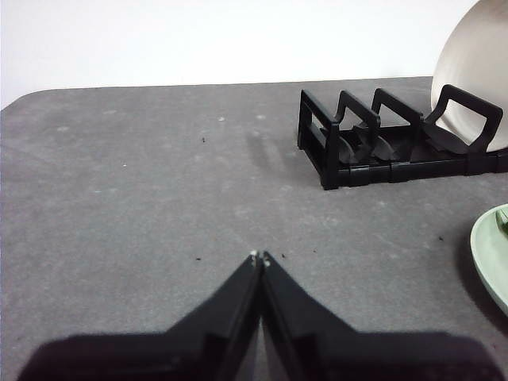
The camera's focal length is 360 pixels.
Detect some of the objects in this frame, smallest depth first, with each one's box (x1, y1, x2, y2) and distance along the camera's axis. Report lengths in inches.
1. light green plate: [471, 204, 508, 315], 12.3 in
2. black dish rack: [298, 84, 508, 190], 16.9 in
3. white plate: [431, 0, 508, 152], 18.9 in

